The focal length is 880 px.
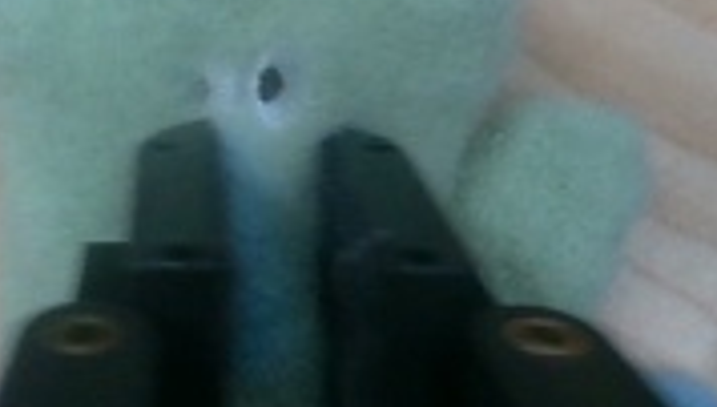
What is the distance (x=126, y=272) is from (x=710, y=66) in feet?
0.325

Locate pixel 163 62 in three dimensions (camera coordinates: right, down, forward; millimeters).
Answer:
(-20, -15, 89)

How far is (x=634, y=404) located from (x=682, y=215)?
0.068m

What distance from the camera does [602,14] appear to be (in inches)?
5.44

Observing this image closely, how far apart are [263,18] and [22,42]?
1.00 inches

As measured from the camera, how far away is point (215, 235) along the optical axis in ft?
0.246

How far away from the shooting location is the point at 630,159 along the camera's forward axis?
0.102 meters

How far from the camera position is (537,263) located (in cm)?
9.8

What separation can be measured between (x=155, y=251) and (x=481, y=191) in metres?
0.039

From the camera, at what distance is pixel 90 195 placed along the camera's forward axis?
0.090 m

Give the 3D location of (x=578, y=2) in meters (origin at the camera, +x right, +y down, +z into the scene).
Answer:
(0.032, -0.030, 0.138)

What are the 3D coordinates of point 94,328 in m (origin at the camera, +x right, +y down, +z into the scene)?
(-0.021, 0.010, 0.067)

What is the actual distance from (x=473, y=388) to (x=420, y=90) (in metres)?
0.033

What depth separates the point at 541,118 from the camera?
9.9 cm

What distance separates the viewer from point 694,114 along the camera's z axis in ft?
0.443

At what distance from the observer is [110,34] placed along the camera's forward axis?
3.43 inches

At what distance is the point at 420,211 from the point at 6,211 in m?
0.045

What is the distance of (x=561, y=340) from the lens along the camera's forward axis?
7.5 centimetres
